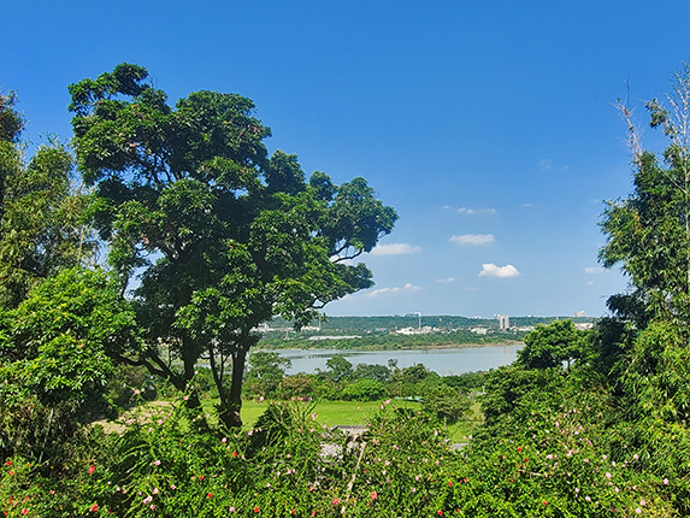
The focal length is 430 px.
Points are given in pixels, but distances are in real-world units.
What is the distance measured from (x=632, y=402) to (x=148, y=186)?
9458mm

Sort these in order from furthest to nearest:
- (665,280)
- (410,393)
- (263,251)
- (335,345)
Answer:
(335,345), (410,393), (263,251), (665,280)

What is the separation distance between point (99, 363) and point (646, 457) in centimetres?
647

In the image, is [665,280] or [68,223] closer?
[665,280]

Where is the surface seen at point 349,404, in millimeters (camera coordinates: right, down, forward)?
(339, 7096, 21098)

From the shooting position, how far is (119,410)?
509 centimetres

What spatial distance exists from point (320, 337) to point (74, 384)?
7560cm

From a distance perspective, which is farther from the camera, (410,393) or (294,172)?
(410,393)

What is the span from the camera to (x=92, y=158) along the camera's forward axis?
8291 millimetres

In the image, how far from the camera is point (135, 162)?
882cm

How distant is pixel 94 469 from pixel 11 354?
170 cm

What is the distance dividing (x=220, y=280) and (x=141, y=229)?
163 cm

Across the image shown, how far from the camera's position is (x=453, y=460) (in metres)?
4.03

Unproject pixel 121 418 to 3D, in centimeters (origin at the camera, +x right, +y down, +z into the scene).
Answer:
(-249, 182, 524)

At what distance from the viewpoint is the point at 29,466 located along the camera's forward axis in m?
4.56

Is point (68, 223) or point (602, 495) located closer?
point (602, 495)

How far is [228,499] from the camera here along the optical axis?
391 centimetres

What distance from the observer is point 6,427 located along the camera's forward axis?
197 inches

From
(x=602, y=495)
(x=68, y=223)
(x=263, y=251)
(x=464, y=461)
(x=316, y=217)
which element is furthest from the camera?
(x=316, y=217)

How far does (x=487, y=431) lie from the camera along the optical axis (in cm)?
890

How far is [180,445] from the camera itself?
428cm

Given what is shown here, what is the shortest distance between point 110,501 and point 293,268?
5270 millimetres

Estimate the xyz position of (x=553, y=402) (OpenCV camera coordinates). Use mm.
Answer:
(2663, 1839, 5192)
